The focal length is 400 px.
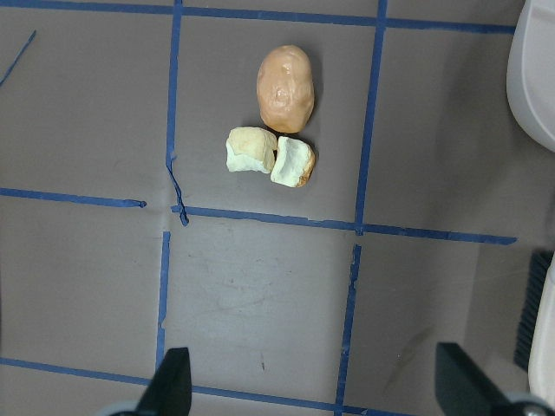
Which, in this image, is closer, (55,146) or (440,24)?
(440,24)

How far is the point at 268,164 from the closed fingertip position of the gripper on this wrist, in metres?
0.307

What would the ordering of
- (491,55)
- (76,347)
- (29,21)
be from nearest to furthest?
(491,55)
(29,21)
(76,347)

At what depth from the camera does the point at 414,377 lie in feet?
1.659

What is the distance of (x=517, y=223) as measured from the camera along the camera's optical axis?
0.471 meters

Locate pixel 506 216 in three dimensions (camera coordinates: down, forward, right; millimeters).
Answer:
(8, 471, 265)

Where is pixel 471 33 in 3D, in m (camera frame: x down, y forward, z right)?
(-0.198, 0.450, 0.215)

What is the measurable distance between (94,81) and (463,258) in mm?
497

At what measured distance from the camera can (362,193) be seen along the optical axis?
484 millimetres

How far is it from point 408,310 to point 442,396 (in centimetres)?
37.4

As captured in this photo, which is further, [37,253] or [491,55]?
[37,253]

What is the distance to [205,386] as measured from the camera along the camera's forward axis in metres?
0.533

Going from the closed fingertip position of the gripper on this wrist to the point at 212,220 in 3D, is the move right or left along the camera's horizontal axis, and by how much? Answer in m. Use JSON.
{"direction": "left", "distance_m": 0.096}

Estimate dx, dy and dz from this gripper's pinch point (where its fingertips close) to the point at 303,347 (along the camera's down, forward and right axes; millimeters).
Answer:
(118, 354, 17)

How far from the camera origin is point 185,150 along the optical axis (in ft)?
1.627

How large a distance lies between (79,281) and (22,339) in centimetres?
12.3

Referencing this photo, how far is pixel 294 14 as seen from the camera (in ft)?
1.522

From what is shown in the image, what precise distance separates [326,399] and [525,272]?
290 mm

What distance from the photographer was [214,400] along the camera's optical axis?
534 mm

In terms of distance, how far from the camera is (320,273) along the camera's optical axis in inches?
19.69

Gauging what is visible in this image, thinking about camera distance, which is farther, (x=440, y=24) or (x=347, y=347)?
(x=347, y=347)

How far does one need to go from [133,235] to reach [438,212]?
37.8 cm

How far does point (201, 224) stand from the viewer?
506mm

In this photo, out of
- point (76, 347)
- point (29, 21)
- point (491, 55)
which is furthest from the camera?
point (76, 347)

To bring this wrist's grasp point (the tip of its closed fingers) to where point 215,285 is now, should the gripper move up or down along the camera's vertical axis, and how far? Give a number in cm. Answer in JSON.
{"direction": "down", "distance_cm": 4.0}

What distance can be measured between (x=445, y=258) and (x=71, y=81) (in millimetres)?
506

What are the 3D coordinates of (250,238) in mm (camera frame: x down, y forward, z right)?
(36, 503, -37)
